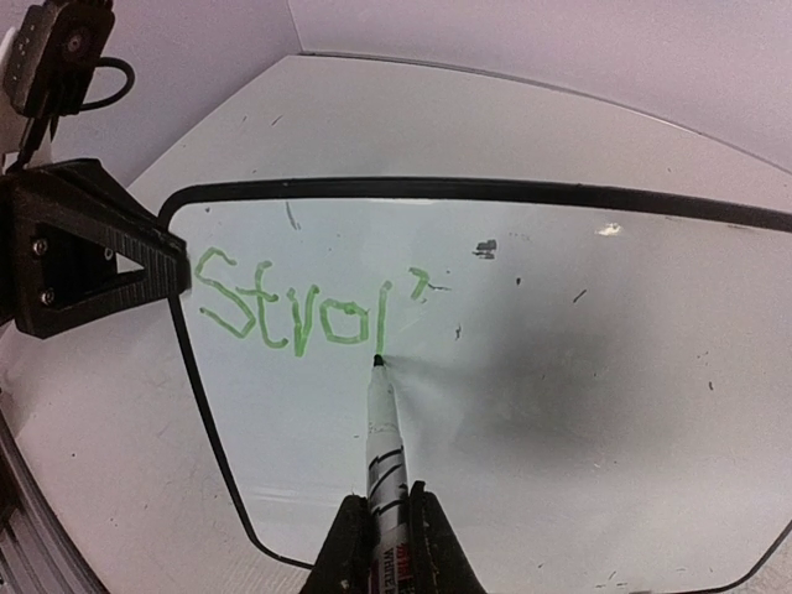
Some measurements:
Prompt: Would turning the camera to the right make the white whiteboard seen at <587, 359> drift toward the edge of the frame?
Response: no

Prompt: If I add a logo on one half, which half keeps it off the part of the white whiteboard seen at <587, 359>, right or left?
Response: left

